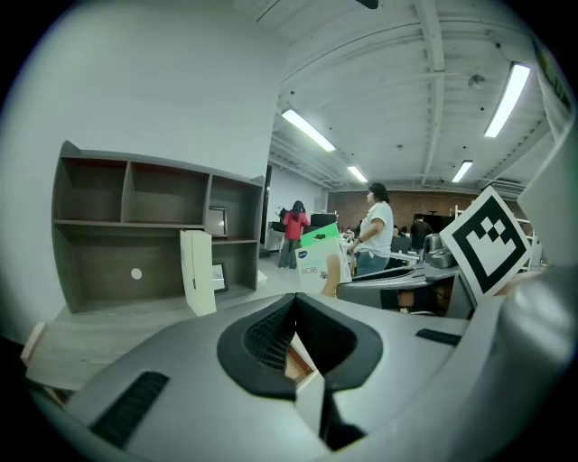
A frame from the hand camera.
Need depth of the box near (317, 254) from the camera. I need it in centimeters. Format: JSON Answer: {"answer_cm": 18.9}
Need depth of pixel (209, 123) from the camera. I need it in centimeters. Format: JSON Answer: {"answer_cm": 51.4}
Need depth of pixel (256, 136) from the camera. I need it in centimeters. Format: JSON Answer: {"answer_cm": 70.9}
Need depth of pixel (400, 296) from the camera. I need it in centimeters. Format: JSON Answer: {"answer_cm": 9.3}
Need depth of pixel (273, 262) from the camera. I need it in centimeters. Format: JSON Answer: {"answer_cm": 338.5}
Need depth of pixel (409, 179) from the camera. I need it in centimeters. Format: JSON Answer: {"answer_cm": 349.9}
